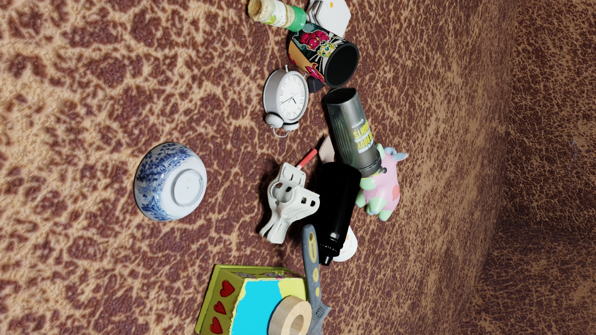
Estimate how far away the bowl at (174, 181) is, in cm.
59.3
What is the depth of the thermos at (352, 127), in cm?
93.9
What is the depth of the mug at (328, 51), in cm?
76.9
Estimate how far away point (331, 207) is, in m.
0.83
